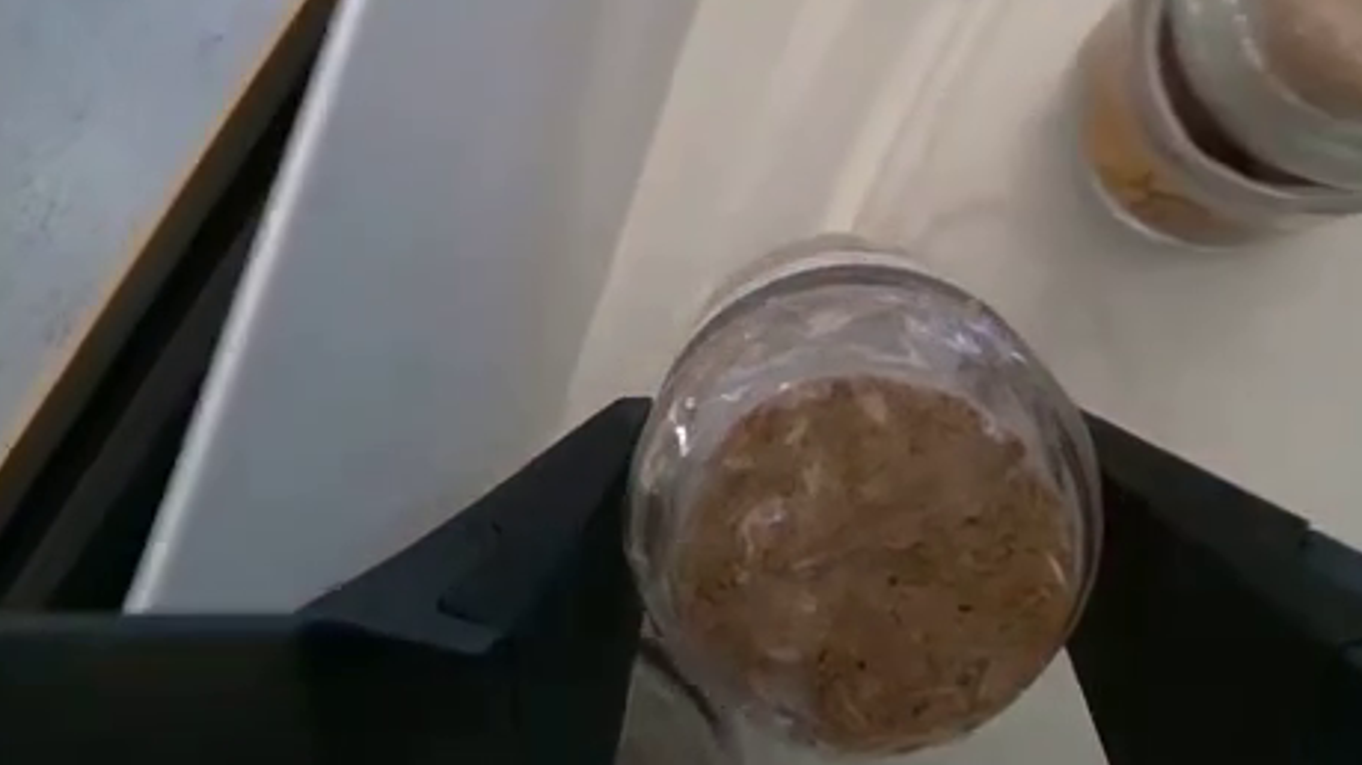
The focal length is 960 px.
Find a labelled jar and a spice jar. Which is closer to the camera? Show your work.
Labelled jar: pixel (1185, 185), depth ≈ 11.5 cm
Spice jar: pixel (862, 490), depth ≈ 7.5 cm
Depths: 7.5 < 11.5
Closer: spice jar
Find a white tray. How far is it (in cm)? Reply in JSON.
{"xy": [704, 42], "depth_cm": 14.8}
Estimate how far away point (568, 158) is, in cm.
11.8
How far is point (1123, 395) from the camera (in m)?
0.137
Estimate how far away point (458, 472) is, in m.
0.114
